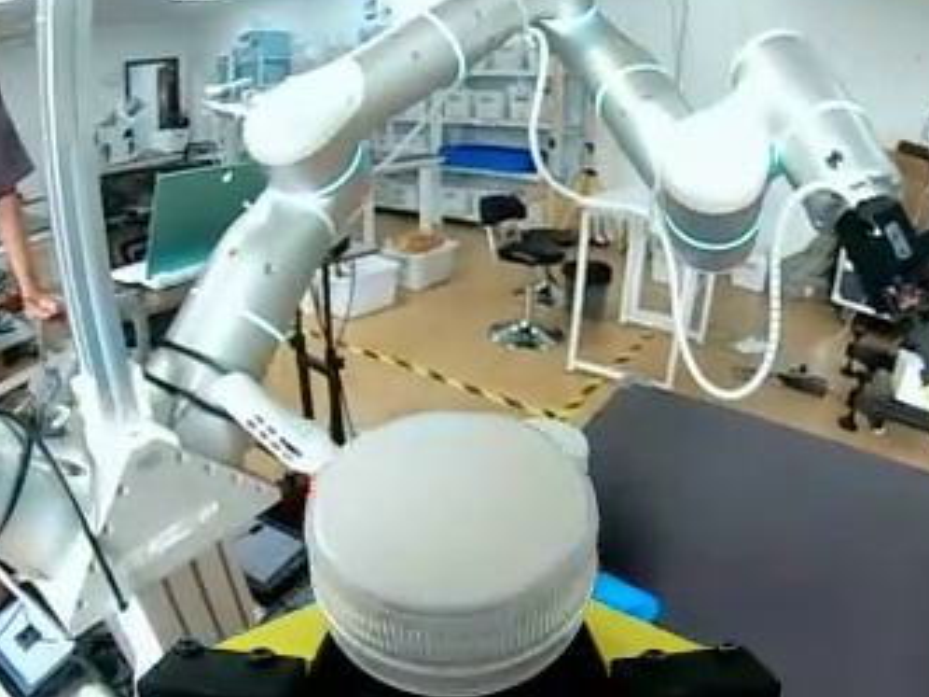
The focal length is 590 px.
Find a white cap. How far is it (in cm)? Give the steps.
Location: (451, 522)
Edges: (311, 555), (594, 555)
Span in the image = 594 − 311 = 283 px
Physical span ≈ 3.8 cm
Depth = focal length × physical span ÷ span in the image = 590 × 3.8 ÷ 283 = 7.9 cm
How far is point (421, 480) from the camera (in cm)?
8.3
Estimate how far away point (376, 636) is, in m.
0.072
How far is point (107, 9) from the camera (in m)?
4.032
